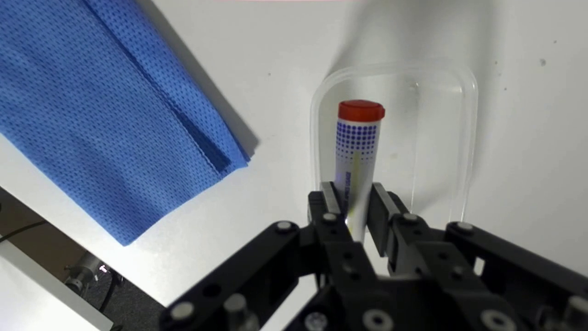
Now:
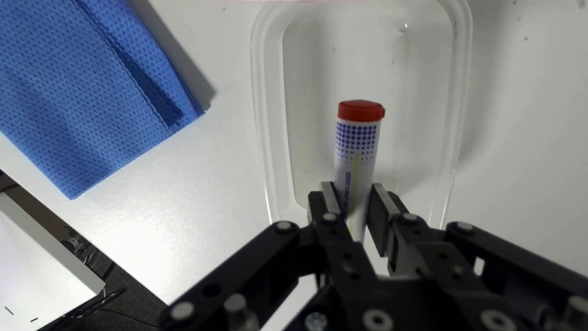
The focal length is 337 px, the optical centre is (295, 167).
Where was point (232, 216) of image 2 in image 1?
hidden
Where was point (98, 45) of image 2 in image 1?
[158, 108]
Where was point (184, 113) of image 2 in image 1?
[232, 161]
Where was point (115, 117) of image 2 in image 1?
[170, 169]
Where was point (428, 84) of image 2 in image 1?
[434, 127]
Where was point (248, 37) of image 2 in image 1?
[289, 95]
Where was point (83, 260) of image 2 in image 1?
[87, 300]
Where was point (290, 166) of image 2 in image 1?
hidden
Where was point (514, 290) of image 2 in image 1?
on the gripper
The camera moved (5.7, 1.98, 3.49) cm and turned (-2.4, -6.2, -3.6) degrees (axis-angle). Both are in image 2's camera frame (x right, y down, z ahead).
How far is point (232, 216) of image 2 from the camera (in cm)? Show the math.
In image 1: hidden, so can't triangulate
Estimated depth ≈ 27.6 cm
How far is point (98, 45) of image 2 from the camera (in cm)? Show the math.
In image 1: (158, 108)
Lens distortion: small
Without the rotation = (158, 108) rotated by (2.4, 6.2, 3.6) degrees = (202, 89)
Parallax in x = 202 - 98 = 104 px
Pixels from centre = 202 - 295 = -93 px
Depth = (focal length × move right - pixels from centre × move ahead) / parallax = (337 × 5.7 - (-93) × 3.49) / 104 = (1920.9 - (-324.57)) / 104 = 2245.47 / 104 = 21.6 cm
